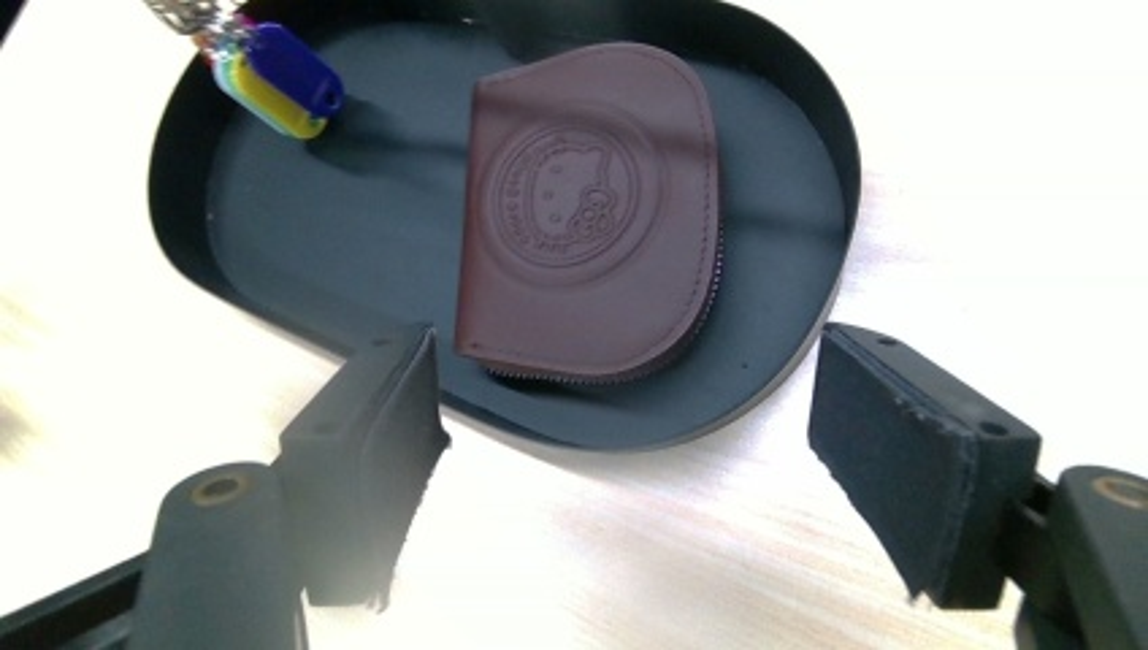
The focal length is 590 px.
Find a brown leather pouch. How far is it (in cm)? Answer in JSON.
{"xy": [591, 236], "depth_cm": 18.3}
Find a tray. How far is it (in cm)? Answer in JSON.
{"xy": [310, 228], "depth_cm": 26.0}
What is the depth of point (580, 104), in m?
0.194
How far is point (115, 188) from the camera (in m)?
0.315
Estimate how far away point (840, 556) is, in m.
0.165
